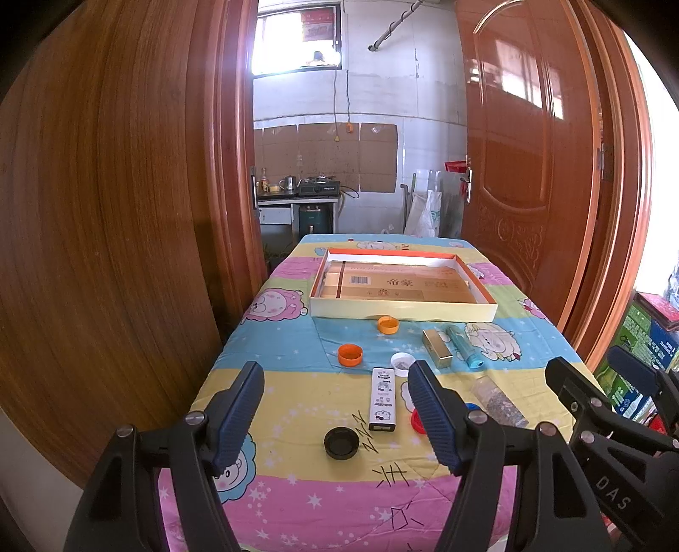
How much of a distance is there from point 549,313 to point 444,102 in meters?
2.220

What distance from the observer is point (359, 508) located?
15.2 centimetres

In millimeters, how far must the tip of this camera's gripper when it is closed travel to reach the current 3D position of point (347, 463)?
123

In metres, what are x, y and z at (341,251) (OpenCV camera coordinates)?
(0.010, -0.100, 0.576)

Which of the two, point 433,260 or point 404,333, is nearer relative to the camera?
point 404,333

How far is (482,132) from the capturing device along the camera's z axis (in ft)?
2.864

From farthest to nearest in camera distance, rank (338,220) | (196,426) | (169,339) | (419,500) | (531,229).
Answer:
1. (338,220)
2. (531,229)
3. (169,339)
4. (419,500)
5. (196,426)

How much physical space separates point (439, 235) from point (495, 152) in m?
1.106

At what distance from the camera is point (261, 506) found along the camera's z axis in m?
0.149

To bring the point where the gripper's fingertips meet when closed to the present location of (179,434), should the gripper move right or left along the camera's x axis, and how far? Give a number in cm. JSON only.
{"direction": "left", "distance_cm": 4.8}

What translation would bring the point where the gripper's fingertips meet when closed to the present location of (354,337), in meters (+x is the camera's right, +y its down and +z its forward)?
(0.023, 0.020, 0.217)

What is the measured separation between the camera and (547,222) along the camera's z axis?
59.2 cm

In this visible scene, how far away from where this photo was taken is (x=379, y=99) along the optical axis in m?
1.832

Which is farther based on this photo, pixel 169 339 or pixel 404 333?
pixel 404 333

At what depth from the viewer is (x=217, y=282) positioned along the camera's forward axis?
39.6cm

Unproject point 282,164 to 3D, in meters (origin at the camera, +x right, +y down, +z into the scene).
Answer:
(-0.508, -1.231, 2.171)

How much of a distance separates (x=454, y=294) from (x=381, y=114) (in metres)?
2.200

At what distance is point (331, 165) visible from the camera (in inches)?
85.16

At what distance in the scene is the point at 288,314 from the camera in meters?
0.398

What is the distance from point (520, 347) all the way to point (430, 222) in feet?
4.835

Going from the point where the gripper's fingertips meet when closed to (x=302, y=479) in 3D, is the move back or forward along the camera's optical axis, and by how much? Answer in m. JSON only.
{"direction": "forward", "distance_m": 0.044}

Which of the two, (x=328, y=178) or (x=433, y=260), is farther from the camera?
(x=328, y=178)

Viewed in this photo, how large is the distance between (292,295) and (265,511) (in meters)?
0.349

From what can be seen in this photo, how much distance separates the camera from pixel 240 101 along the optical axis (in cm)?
31.7

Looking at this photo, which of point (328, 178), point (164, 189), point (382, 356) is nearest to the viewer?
point (164, 189)

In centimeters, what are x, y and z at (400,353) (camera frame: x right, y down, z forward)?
(7.5, 6.8, 29.9)

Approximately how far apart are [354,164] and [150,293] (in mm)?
2302
